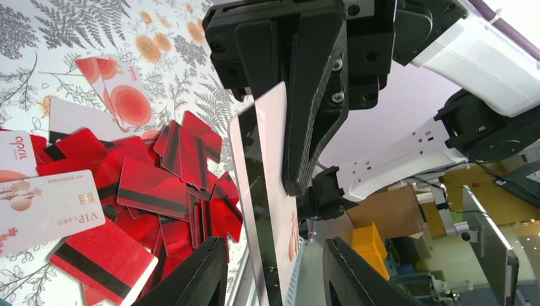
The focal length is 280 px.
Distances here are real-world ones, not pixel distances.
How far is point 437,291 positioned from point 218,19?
338.9 cm

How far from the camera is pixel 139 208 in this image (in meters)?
0.29

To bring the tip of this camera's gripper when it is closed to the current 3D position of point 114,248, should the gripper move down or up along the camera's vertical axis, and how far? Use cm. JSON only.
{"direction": "down", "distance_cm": 5.8}

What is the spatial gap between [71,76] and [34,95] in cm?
4.4

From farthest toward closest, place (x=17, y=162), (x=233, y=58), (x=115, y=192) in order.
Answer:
1. (x=115, y=192)
2. (x=17, y=162)
3. (x=233, y=58)

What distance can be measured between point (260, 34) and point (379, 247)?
93.3 cm

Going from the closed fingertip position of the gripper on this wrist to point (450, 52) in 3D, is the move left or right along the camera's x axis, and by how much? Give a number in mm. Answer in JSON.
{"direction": "right", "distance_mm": 156}

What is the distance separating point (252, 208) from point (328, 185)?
0.47 m

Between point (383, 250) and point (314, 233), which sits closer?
point (314, 233)

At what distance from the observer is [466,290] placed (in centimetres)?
268.4

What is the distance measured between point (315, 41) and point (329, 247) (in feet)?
0.27

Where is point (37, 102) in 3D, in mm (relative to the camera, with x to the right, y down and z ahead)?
(-213, -45, 249)

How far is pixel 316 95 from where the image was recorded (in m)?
0.11

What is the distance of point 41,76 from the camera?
0.847 feet

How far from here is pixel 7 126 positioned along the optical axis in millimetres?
225

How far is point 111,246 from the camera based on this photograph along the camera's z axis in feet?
0.85

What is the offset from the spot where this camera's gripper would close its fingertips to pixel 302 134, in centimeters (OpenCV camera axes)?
(1.1, -4.1, 1.4)

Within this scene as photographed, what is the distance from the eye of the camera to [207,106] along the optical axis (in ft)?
1.56

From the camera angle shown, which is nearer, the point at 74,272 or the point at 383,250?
the point at 74,272

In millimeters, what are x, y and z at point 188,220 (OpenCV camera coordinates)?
(-104, 87, 348)

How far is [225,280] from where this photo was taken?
97mm

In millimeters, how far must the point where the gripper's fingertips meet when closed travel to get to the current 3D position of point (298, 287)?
501

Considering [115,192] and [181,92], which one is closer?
[115,192]

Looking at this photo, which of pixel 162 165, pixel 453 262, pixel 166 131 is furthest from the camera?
pixel 453 262

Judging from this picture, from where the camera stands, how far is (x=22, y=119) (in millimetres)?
235

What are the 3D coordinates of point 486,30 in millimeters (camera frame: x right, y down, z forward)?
(183, -103, 231)

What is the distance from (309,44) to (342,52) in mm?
20
